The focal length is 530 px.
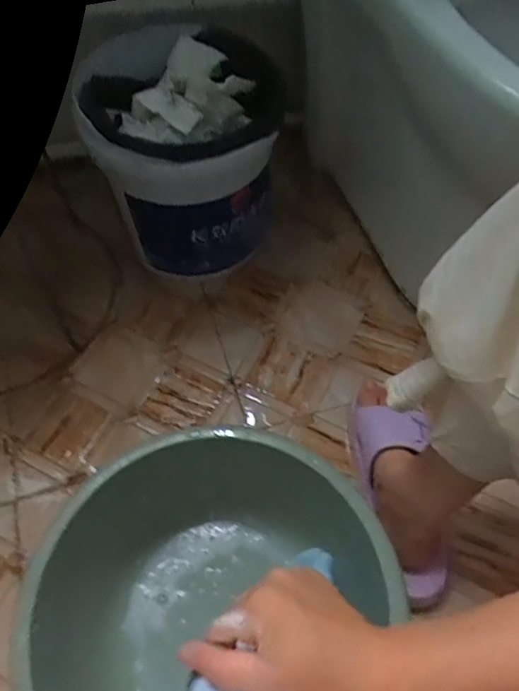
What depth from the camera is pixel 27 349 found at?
754mm

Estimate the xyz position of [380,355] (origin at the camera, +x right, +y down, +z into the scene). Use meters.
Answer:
(0.172, 0.015, 0.755)

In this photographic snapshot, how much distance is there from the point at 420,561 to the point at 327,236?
512mm

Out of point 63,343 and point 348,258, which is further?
point 348,258

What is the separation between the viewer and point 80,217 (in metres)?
0.860

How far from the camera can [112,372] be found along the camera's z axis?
0.739 metres

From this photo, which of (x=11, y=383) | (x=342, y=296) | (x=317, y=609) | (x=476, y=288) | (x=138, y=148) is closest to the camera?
(x=317, y=609)

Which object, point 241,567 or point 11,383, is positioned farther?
point 11,383

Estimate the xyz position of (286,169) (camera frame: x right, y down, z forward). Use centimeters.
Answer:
(4.5, -28.9, 86.7)

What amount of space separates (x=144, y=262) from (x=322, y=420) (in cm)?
36.4

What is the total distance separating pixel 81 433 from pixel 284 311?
333 millimetres

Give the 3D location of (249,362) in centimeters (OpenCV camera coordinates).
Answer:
(-1.4, 2.4, 75.3)

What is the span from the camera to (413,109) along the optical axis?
1.971 ft

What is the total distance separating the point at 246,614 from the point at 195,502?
0.344m

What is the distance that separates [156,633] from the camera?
1.877 feet

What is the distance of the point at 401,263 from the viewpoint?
2.641ft

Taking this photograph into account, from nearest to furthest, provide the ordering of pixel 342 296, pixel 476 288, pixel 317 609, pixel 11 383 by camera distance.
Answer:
pixel 317 609 → pixel 476 288 → pixel 11 383 → pixel 342 296

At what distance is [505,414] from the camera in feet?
1.145

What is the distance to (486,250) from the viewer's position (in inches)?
14.23

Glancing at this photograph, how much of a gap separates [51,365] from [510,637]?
25.24 inches

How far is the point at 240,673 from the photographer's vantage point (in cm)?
28.2

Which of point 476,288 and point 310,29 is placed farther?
point 310,29

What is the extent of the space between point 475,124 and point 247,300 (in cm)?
39.9
